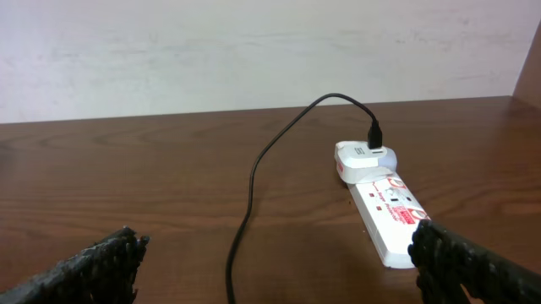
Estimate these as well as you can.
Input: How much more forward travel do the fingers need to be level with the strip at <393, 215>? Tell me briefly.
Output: Around 162 mm forward.
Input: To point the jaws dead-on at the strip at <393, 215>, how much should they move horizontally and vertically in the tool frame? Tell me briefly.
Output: Move 131 mm right and 110 mm down.
